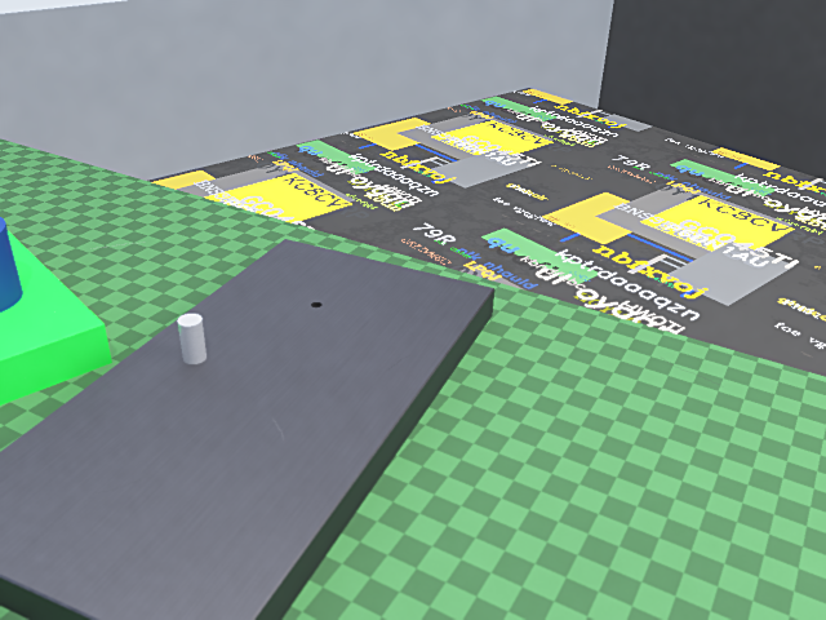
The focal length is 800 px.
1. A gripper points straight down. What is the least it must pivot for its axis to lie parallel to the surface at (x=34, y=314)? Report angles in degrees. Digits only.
90
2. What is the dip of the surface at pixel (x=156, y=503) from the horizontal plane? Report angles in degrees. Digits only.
0
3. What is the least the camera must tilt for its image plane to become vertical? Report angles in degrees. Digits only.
31
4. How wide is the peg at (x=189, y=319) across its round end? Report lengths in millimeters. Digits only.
8
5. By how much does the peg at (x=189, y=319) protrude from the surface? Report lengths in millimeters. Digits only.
16
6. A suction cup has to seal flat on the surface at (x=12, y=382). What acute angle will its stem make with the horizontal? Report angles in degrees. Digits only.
0
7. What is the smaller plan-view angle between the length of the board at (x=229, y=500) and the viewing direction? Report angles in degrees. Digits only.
23
